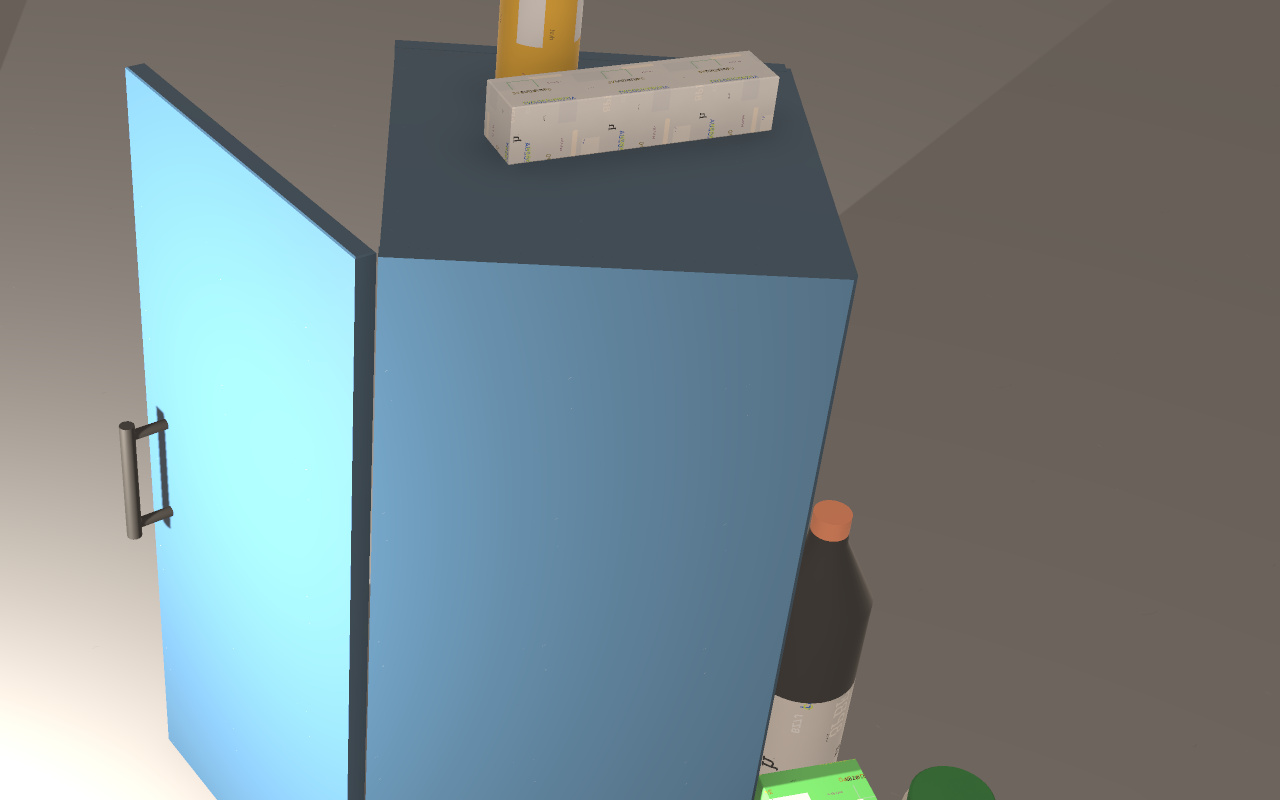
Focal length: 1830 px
Identify whichever of the box @ (628, 106) and point (212, 689) lies farther from the camera. point (212, 689)
For this image, determine the depth of point (161, 673). Answer in centimeters. Leave out the unit. 160
Point (369, 190) is it farther from camera than point (333, 223)? (yes/no) yes
Report the point-to-point distance between point (369, 190) and the box @ (628, 106). Answer in centimeters. Leave out the unit. 124
Estimate the extra distance from the camera to point (150, 657) compared with point (565, 80). Answer in centimeters. Leave out the unit. 47
How far is point (505, 328) from me, looking through this camera, in centimeters? Leave out the unit. 106
